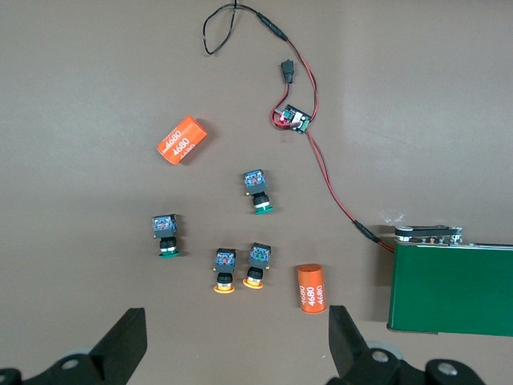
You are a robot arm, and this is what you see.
How far is the orange cylinder located at (310, 278) from me, looking through this camera? A rough figure will do.
About 55 centimetres.
Actual length of the orange cylinder located at (310, 278), please. A rough figure will do.
About 9 centimetres.
width of the orange cylinder located at (310, 278)? A rough figure will do.
About 4 centimetres.
